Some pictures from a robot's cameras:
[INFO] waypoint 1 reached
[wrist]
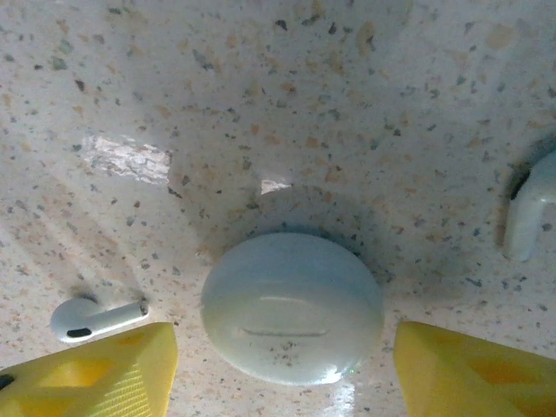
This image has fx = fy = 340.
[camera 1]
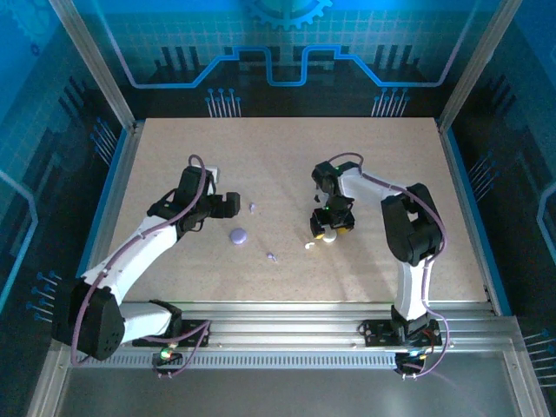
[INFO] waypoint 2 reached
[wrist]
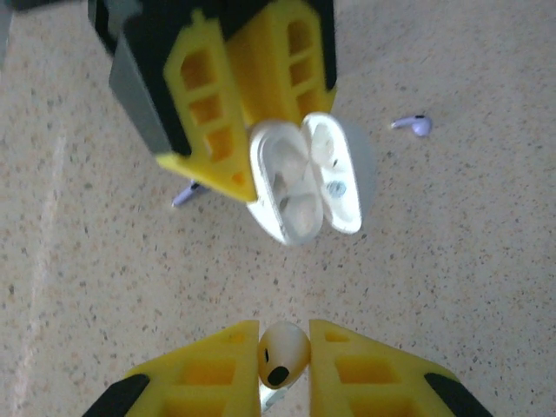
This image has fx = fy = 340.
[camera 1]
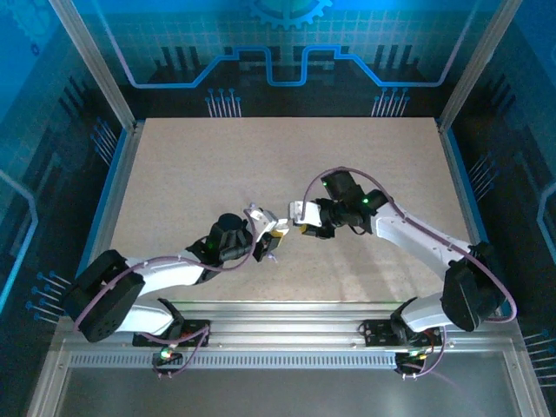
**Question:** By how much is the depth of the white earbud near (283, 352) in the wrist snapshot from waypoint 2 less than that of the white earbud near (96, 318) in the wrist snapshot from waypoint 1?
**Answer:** 1.1 inches.

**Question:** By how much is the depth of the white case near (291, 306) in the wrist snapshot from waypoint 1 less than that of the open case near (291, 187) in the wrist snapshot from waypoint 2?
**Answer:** 1.7 inches.

